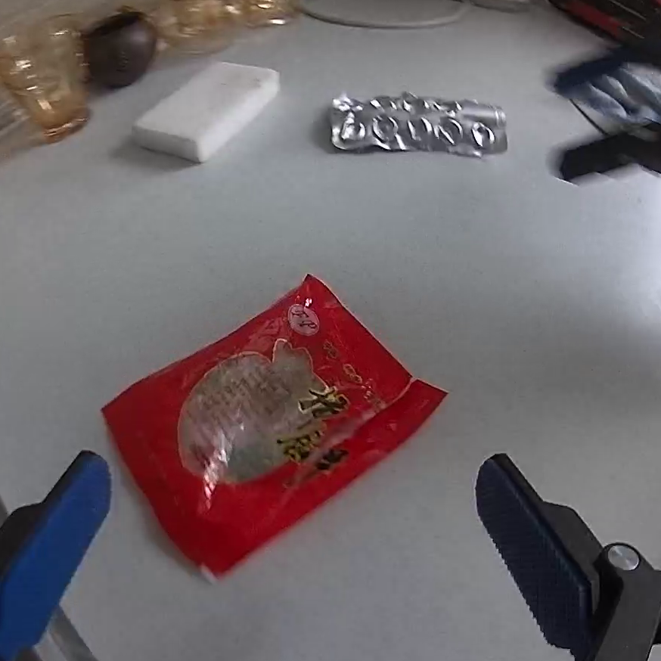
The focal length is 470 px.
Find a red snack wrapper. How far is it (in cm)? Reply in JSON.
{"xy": [271, 435], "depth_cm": 17.5}
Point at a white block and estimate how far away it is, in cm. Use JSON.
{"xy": [207, 110], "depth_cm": 28.1}
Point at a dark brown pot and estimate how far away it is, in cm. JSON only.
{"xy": [120, 45], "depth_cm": 31.0}
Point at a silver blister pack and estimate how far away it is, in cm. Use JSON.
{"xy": [419, 125], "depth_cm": 26.9}
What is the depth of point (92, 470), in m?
0.101
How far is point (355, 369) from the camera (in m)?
0.191
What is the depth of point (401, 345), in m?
0.202
